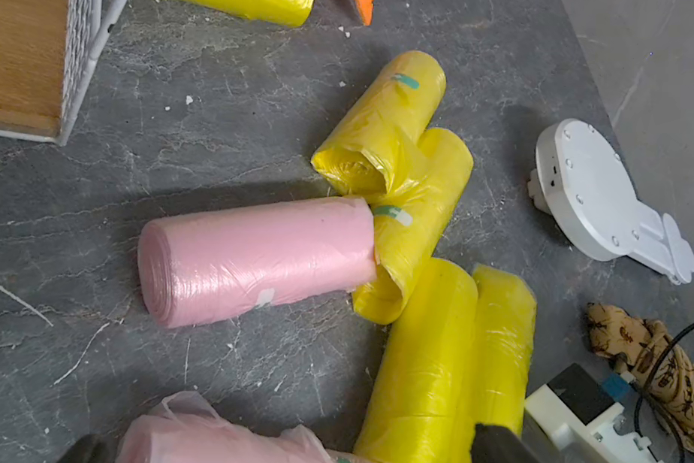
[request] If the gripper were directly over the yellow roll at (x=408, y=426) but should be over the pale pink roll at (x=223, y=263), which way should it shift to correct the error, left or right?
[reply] Left
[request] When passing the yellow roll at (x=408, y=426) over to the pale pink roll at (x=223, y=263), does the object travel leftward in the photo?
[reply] Yes
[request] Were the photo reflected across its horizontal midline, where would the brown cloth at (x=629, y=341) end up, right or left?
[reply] Right
